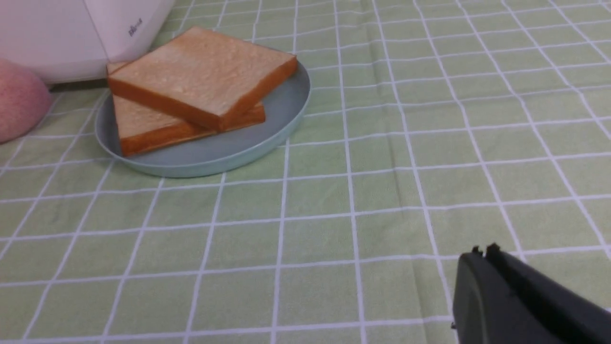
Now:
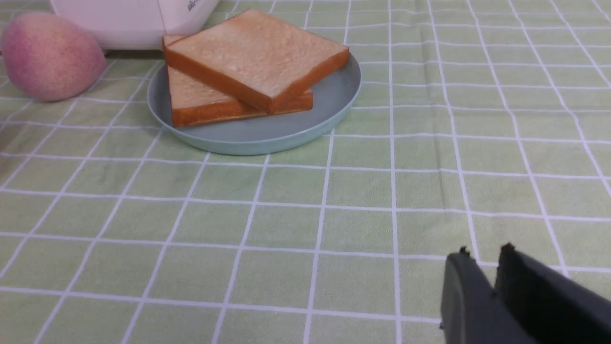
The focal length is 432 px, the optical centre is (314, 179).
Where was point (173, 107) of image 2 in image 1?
[121, 136]
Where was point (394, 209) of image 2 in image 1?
[353, 213]
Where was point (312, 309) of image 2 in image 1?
[276, 326]
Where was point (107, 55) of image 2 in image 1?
[52, 90]
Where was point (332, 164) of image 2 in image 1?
[289, 175]
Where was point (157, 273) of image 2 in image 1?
[116, 309]
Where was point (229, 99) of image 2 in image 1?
[178, 121]
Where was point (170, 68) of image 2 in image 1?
[115, 96]
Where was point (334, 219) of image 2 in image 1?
[294, 231]
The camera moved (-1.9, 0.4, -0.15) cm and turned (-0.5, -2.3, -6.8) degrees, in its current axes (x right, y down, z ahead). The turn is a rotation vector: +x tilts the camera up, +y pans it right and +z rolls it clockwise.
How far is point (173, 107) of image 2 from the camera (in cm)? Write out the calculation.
Match in image 1: (121, 136)
Lens distortion: small
Corrected for the turn = (121, 136) rotated by (0.5, 2.3, 6.8) degrees = (148, 112)
Parallax in x = 148 - 173 = -25 px
Pixels from centre = 148 - 314 = -166 px
Depth = (focal length × move right - pixels from centre × move ahead) / parallax = (432 × (-1.9) - (-166) × (-0.15)) / (-25) = (-820.8 - 24.9) / (-25) = -845.7 / (-25) = 33.8 cm
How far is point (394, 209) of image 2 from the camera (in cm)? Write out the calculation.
Match in image 1: (353, 213)
Lens distortion: small
Corrected for the turn = (353, 213) rotated by (0.5, 2.3, 6.8) degrees = (366, 215)
Parallax in x = 366 - 394 = -28 px
Pixels from centre = 366 - 314 = 52 px
Depth = (focal length × move right - pixels from centre × move ahead) / parallax = (432 × (-1.9) - 52 × (-0.15)) / (-28) = (-820.8 - (-7.8)) / (-28) = -813 / (-28) = 29.0 cm
